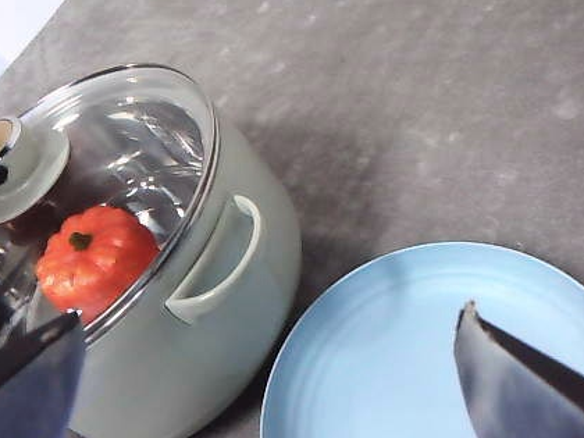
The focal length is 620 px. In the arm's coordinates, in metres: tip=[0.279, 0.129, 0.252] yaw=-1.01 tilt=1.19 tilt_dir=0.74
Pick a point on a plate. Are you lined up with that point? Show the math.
Plate: at (427, 387)
Spot straight below the gripper: below the image
Offset right in the image ≈ -0.001 m
Offset up in the image ≈ 0.102 m
Image right, in the arm's axes = (cos(yaw), sin(yaw)) = (cos(-1.01), sin(-1.01)) = (0.532, -0.847)
Image up, in the arm's axes = (-sin(yaw), cos(yaw)) = (0.847, 0.532)
Move = offset right × image right + offset up × image up = -0.001 × (0.532, -0.847) + 0.102 × (0.847, 0.532) = (0.086, 0.055) m
New position = tip + move = (0.279, 0.129) + (0.086, 0.055) = (0.365, 0.184) m
Distance to move = √(0.086² + 0.055²) = 0.102 m
Lined up (within 0.02 m)? 0.102 ≥ 0.02, so no
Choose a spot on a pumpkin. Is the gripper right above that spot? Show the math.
Pumpkin: at (98, 260)
Spot straight below the gripper: below the image
Offset right in the image ≈ -0.175 m
Offset up in the image ≈ 0.178 m
Image right, in the arm's axes = (cos(yaw), sin(yaw)) = (cos(-1.01), sin(-1.01)) = (0.532, -0.847)
Image up, in the arm's axes = (-sin(yaw), cos(yaw)) = (0.847, 0.532)
Move = offset right × image right + offset up × image up = -0.175 × (0.532, -0.847) + 0.178 × (0.847, 0.532) = (0.058, 0.243) m
New position = tip + move = (0.279, 0.129) + (0.058, 0.243) = (0.337, 0.372) m
Distance to move = √(0.058² + 0.243²) = 0.250 m
Lined up (within 0.02 m)? 0.250 ≥ 0.02, so no
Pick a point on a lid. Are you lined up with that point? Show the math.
Lid: at (134, 139)
Spot straight below the gripper: below the image
Offset right in the image ≈ -0.167 m
Offset up in the image ≈ 0.290 m
Image right, in the arm's axes = (cos(yaw), sin(yaw)) = (cos(-1.01), sin(-1.01)) = (0.532, -0.847)
Image up, in the arm's axes = (-sin(yaw), cos(yaw)) = (0.847, 0.532)
Move = offset right × image right + offset up × image up = -0.167 × (0.532, -0.847) + 0.290 × (0.847, 0.532) = (0.157, 0.296) m
New position = tip + move = (0.279, 0.129) + (0.157, 0.296) = (0.436, 0.425) m
Distance to move = √(0.157² + 0.296²) = 0.335 m
Lined up (within 0.02 m)? 0.335 ≥ 0.02, so no
